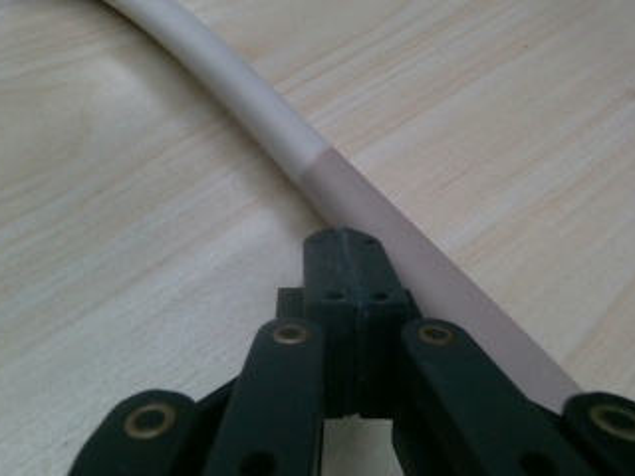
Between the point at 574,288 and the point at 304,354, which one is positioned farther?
the point at 574,288

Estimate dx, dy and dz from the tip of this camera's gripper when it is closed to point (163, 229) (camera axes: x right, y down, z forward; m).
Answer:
(-0.046, -0.010, 0.001)

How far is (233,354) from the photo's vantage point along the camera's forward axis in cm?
10.5

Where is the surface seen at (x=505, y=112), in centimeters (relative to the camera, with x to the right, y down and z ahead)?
(6.7, -4.5, 15.8)

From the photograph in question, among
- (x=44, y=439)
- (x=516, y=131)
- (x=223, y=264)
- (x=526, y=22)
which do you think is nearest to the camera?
(x=44, y=439)

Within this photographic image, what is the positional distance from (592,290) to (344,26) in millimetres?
122

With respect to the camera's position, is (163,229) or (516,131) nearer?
(163,229)

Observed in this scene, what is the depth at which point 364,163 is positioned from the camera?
0.447 ft

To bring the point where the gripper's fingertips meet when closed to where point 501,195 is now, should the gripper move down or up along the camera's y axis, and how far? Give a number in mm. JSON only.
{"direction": "up", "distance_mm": 21}

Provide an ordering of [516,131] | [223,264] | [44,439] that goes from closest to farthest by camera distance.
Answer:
1. [44,439]
2. [223,264]
3. [516,131]

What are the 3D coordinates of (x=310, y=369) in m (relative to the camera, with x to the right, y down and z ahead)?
(-0.001, 0.019, 0.062)

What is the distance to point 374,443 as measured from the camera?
10.0cm

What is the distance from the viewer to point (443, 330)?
0.237 feet

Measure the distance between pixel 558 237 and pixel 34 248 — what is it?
15.1cm

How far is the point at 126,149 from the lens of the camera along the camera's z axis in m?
0.122

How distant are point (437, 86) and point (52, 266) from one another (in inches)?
5.36

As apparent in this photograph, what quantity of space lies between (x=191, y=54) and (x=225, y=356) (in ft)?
0.294

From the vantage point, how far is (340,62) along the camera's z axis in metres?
0.152

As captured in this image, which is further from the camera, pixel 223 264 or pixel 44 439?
pixel 223 264

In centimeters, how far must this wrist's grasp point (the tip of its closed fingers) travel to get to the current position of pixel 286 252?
1.4

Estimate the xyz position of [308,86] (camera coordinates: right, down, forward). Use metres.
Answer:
(-0.003, -0.051, 0.145)

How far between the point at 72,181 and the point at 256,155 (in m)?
0.052

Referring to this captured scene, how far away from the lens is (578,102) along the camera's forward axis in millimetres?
168

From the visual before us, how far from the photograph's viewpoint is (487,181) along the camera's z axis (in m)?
0.143

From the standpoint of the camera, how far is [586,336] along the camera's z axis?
12.6cm

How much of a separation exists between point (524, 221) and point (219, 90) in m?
0.103

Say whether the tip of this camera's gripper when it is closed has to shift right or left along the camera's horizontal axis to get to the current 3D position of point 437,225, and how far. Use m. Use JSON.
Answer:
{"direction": "right", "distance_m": 0.032}
